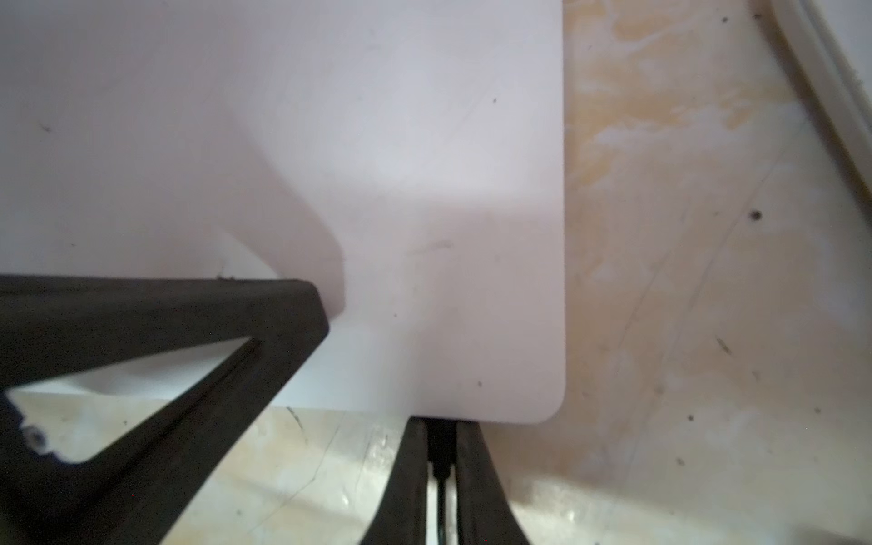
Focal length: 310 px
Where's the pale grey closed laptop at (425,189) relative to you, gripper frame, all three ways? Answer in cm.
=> 0.4 cm to the left, 6.9 cm up and 2.0 cm forward from the fingertips.
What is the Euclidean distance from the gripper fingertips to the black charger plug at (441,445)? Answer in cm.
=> Roughly 0.7 cm.
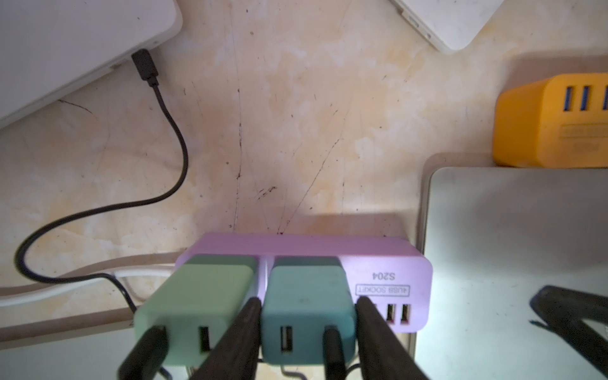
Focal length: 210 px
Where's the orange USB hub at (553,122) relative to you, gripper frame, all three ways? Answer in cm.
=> 13.9 cm to the right, 6.5 cm up and 6.0 cm forward from the fingertips.
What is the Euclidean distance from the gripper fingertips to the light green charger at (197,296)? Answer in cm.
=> Roughly 4.7 cm.
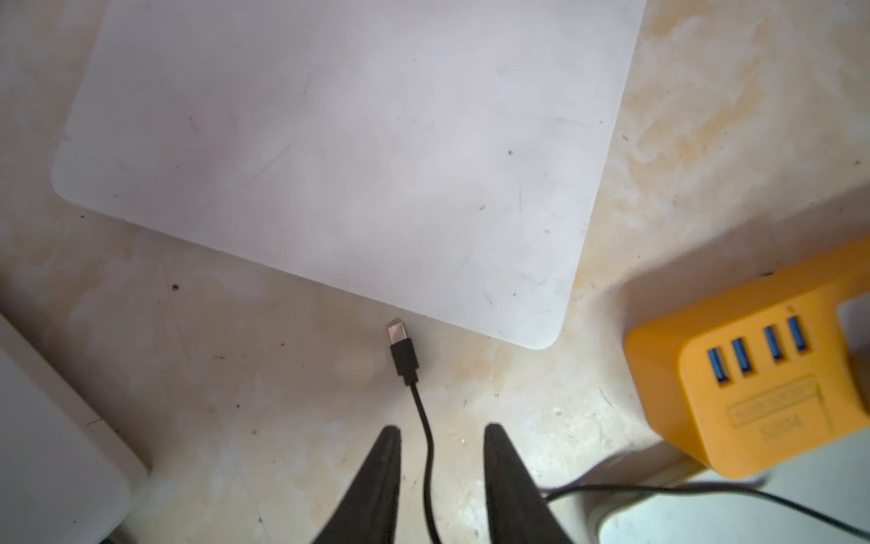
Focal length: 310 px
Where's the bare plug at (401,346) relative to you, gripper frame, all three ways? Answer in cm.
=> 1.5 cm to the left, 0.3 cm up and 3.8 cm forward from the fingertips.
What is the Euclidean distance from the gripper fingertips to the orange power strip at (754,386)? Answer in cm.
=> Roughly 11.3 cm.
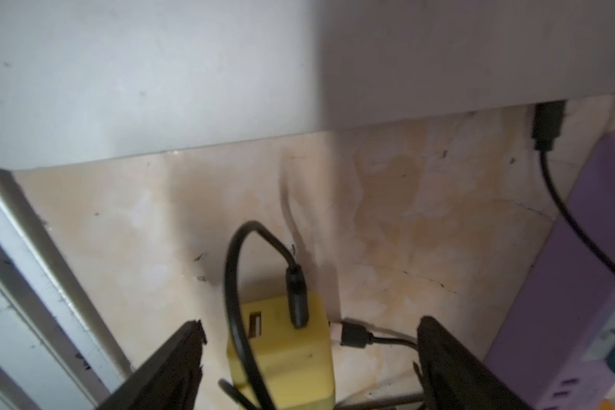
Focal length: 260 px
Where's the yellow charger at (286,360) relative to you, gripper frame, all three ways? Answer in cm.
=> 0.8 cm to the left, 0.7 cm down and 0.1 cm back from the fingertips.
